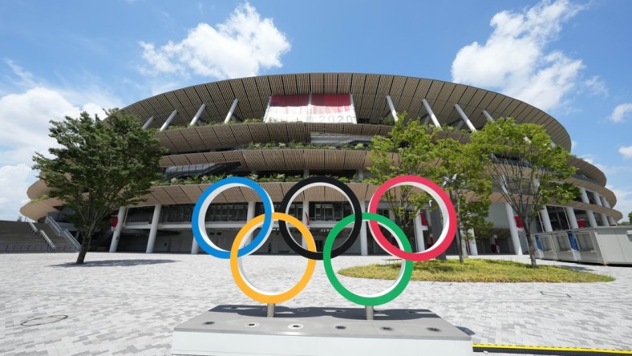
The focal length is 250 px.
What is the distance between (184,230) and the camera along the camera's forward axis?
123 ft

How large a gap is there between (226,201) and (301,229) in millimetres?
25929

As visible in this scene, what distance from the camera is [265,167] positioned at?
96.0 feet

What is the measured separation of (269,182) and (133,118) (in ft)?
40.1

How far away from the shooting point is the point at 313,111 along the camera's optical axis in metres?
30.7

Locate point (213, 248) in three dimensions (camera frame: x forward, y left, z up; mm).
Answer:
(5297, 2158, -1481)

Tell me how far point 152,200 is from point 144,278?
832 inches

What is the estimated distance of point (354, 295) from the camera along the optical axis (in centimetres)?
468

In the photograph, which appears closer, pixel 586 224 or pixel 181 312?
pixel 181 312

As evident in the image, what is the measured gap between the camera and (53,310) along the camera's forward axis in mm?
6180

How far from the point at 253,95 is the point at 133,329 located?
31.3m

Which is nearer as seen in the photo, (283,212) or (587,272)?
(283,212)

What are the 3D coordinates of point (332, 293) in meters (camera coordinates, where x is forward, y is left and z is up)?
(8.39, -0.55, -3.87)

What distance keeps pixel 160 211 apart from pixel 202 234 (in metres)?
29.8

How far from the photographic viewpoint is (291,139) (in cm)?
3053

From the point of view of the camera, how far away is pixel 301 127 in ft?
94.1

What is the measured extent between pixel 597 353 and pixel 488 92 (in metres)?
35.7

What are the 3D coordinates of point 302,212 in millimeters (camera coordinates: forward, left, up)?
(29297, 1545, -4073)

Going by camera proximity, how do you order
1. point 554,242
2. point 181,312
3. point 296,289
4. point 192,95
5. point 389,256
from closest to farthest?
point 296,289, point 181,312, point 554,242, point 389,256, point 192,95

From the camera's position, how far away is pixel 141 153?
18.5m

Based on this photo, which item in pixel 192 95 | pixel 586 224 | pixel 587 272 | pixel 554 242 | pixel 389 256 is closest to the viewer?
pixel 587 272

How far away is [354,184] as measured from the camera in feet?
81.5

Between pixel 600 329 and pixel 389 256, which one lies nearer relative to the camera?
pixel 600 329
